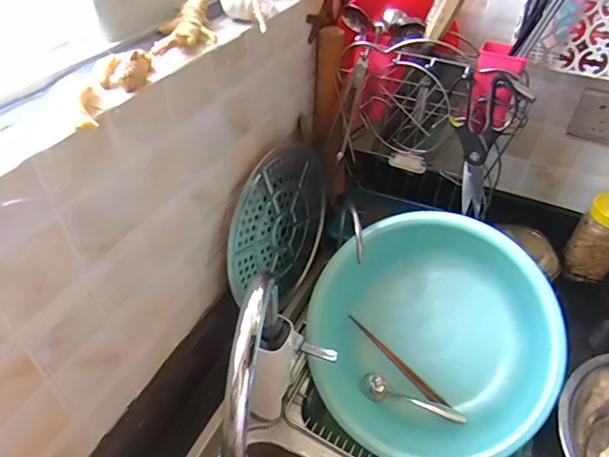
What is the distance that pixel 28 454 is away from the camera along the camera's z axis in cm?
43.4

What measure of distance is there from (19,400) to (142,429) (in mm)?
204

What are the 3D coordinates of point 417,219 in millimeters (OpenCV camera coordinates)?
(183, -15, 739)

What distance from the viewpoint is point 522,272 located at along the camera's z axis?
2.278 feet

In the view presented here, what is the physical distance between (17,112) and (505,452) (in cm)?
68.9

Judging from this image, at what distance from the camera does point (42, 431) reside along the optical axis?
0.440 metres

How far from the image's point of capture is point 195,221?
56.1 cm

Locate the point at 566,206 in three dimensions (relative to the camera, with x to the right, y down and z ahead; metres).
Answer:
(0.510, -0.043, 0.879)

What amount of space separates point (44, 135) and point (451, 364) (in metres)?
0.735

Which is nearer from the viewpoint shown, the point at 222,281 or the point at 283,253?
the point at 222,281

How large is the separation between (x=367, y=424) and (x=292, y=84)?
0.535 meters

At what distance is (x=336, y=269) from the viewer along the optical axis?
0.834 metres

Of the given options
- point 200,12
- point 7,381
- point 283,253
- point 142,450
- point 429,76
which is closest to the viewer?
point 7,381

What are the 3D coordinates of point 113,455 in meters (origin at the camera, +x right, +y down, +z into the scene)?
(-0.229, 0.272, 0.552)

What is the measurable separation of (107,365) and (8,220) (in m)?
0.219

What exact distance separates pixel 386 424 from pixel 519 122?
497mm

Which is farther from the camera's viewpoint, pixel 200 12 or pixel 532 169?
pixel 532 169

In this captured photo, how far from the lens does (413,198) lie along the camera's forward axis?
0.949 meters

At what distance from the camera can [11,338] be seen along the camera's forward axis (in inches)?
14.76

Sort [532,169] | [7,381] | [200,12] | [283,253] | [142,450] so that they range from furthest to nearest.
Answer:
[532,169] > [283,253] > [142,450] > [200,12] > [7,381]

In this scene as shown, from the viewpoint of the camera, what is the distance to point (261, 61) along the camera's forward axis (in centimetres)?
59.4

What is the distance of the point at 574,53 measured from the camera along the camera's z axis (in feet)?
2.064

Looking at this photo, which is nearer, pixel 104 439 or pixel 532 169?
pixel 104 439
